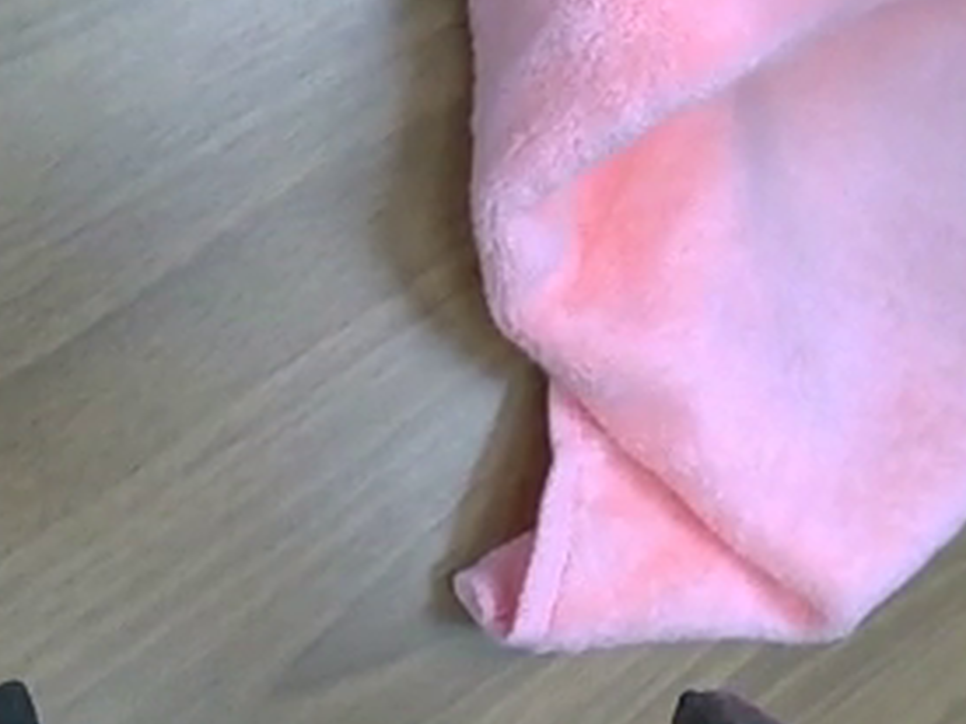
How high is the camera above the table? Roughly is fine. Approx. 25 centimetres
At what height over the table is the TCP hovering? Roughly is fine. Approx. 12 centimetres
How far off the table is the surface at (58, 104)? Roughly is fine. Approx. 0 centimetres
